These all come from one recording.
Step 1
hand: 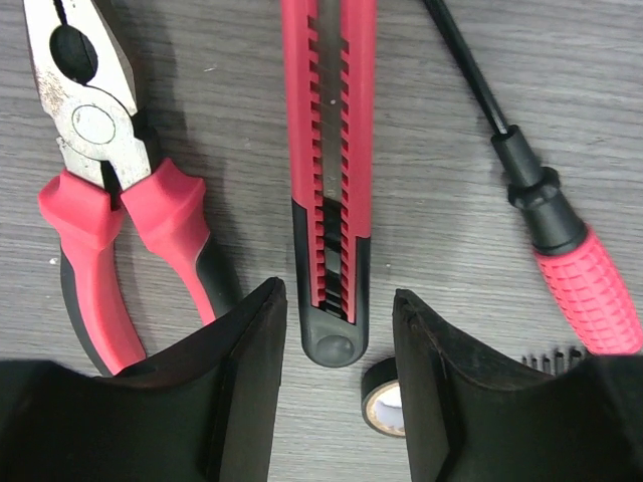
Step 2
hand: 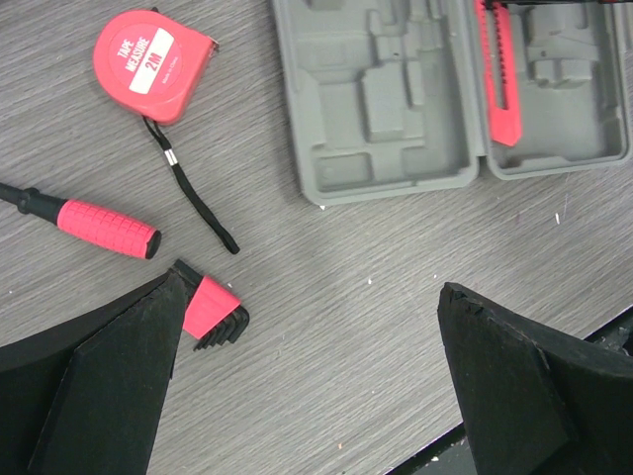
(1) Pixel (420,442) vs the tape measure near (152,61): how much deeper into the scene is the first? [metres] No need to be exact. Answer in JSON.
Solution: {"answer_m": 0.06}
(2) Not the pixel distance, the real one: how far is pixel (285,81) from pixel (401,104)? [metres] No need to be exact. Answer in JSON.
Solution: {"answer_m": 0.08}
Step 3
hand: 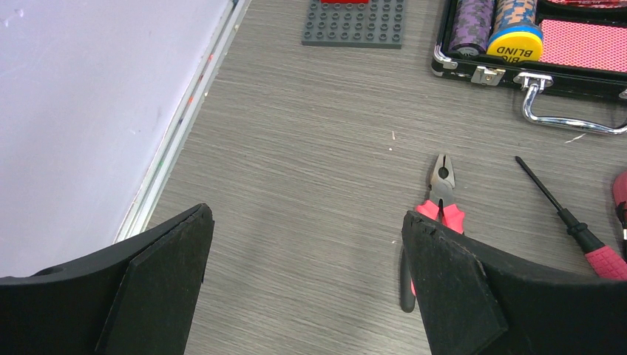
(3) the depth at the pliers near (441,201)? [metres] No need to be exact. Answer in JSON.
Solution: {"answer_m": 0.32}
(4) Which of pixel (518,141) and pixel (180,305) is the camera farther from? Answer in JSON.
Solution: {"answer": "pixel (518,141)"}
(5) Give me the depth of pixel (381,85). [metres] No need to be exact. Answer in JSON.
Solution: {"answer_m": 0.38}
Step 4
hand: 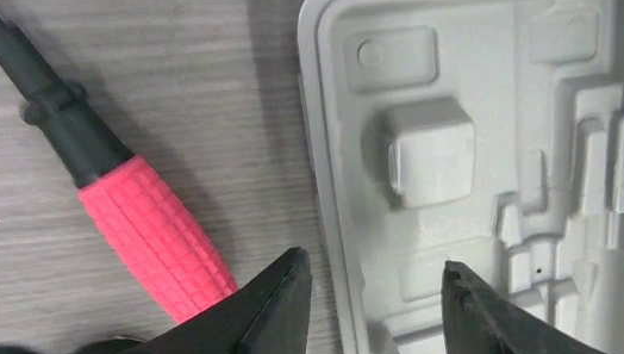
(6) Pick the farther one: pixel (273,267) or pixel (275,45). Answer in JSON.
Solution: {"answer": "pixel (275,45)"}
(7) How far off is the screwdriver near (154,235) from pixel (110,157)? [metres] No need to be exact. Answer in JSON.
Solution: {"answer_m": 0.02}
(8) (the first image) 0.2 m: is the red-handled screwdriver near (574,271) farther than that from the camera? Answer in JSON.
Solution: {"answer": false}
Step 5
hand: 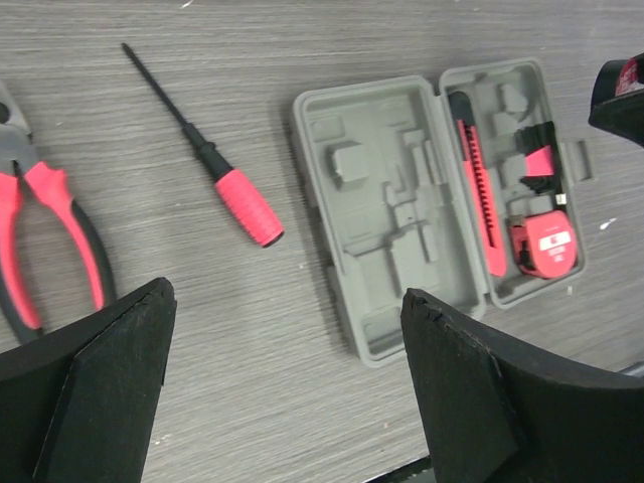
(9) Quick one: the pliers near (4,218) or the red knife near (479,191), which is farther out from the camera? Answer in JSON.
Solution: {"answer": "red knife"}
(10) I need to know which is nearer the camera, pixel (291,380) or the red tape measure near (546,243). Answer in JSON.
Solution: {"answer": "pixel (291,380)"}
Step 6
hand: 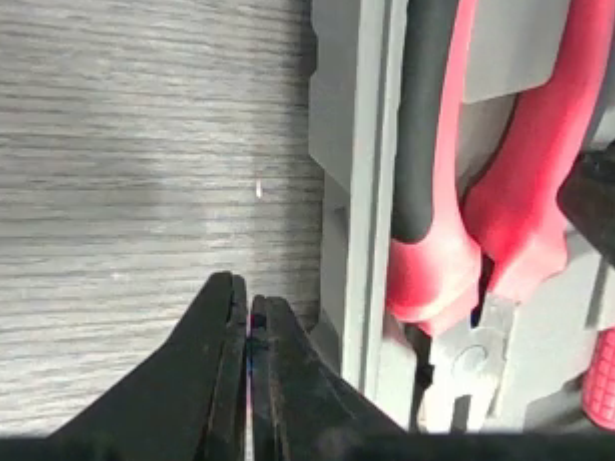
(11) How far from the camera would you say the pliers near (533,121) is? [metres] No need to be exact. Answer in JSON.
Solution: {"answer_m": 0.18}
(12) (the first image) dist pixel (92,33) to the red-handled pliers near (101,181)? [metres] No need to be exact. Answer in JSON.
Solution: {"answer_m": 0.04}
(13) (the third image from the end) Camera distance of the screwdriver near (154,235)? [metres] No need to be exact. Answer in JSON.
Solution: {"answer_m": 0.14}
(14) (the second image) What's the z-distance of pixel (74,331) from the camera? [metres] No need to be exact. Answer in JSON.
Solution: {"answer_m": 0.09}
